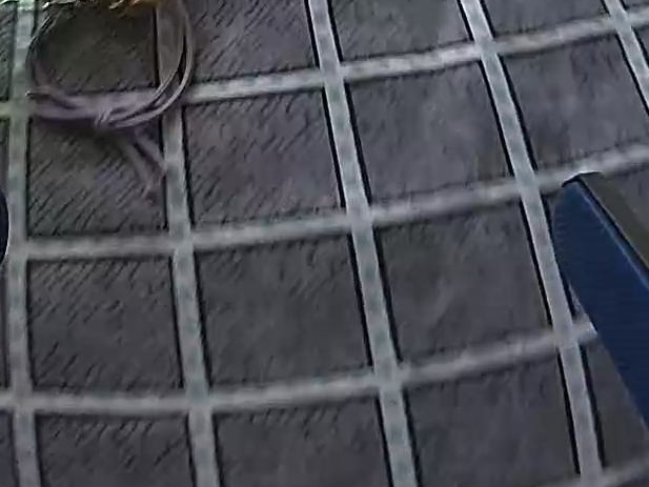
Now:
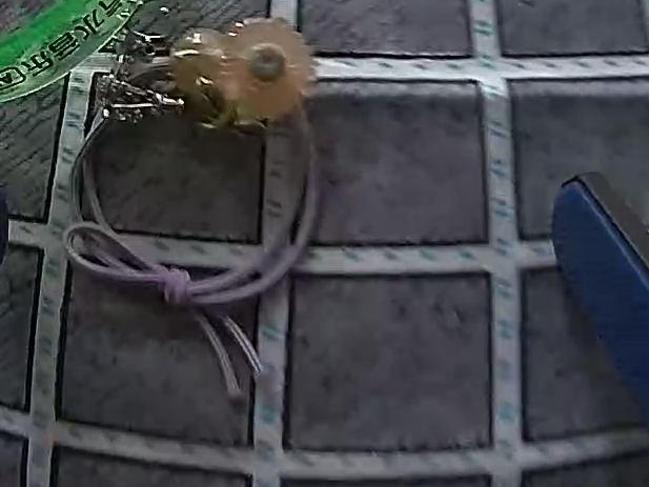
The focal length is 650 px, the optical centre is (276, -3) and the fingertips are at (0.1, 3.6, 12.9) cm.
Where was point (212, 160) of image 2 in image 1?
[120, 37]
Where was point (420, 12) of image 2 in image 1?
out of view
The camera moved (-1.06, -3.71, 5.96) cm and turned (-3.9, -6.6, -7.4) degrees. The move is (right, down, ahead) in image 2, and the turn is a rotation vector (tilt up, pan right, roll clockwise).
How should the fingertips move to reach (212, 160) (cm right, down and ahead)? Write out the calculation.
Same point in image 1: (120, 37)
Lens distortion: small
Corrected for the turn = (120, 37) rotated by (3.9, 6.6, 7.4) degrees = (196, -23)
Disparity in y = -23 - 160 = -183 px
Pixels from centre = -23 - (-3) = -20 px
Depth = (focal length × move down - pixels from centre × move ahead) / disparity = (650 × (-3.71) - (-20) × 5.96) / (-183) = (-2411.5 - (-119.2)) / (-183) = -2292.3 / (-183) = 12.5 cm
Right of the camera = (x - centre x) × depth / focal length = (212 - 276) × 12.5 / 650 = -1.2 cm
Down from the camera = (y - centre y) × depth / focal length = (160 - (-3)) × 12.5 / 650 = 3.1 cm
Offset = (right, down, depth) - fingertips = (-1.2, 3.1, 12.5) - (0.1, 3.6, 12.9) = (-1.3, -0.5, -0.4) cm
Between the fingers? yes
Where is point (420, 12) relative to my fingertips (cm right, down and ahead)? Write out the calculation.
Same point in image 1: out of view, so can't triangulate
Estimated depth ≈ 13.7 cm
Right of the camera = (x - centre x) × depth / focal length = (420 - 276) × 13.7 / 650 = 3.0 cm
Down from the camera = (y - centre y) × depth / focal length = (12 - (-3)) × 13.7 / 650 = 0.3 cm
Offset = (right, down, depth) - fingertips = (3.0, 0.3, 13.7) - (0.1, 3.6, 12.9) = (2.9, -3.3, 0.8) cm
Between the fingers? no
